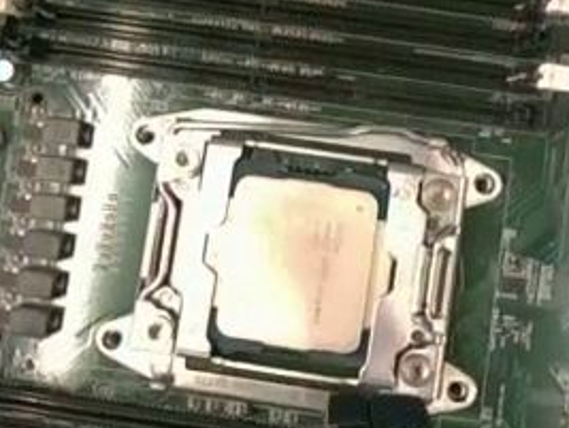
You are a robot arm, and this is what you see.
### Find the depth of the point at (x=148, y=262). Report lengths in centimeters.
I'd estimate 23.4 centimeters.

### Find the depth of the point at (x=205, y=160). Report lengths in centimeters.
I'd estimate 23.4 centimeters.

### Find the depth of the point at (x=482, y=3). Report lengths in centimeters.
I'd estimate 23.1 centimeters.

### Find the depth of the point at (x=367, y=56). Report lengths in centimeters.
I'd estimate 23.3 centimeters.

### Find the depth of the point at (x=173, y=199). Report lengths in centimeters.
I'd estimate 23.4 centimeters.

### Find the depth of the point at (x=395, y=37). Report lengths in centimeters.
I'd estimate 23.3 centimeters.

